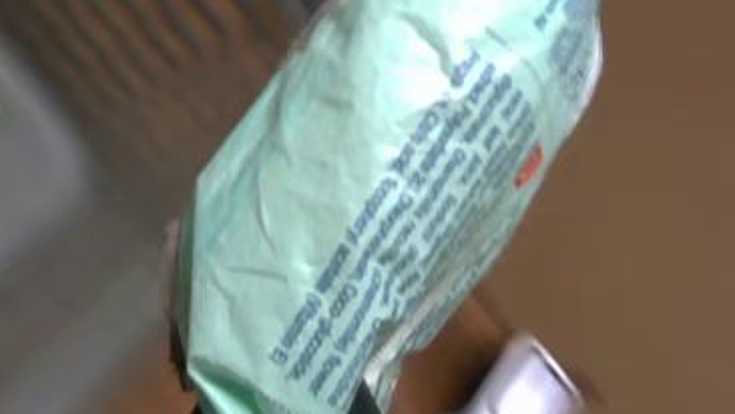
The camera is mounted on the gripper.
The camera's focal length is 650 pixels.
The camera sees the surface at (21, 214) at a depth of 16 inches.
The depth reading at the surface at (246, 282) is 3 inches.
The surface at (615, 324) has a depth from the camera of 28 inches.
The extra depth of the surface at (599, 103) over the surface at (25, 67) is 5 inches.
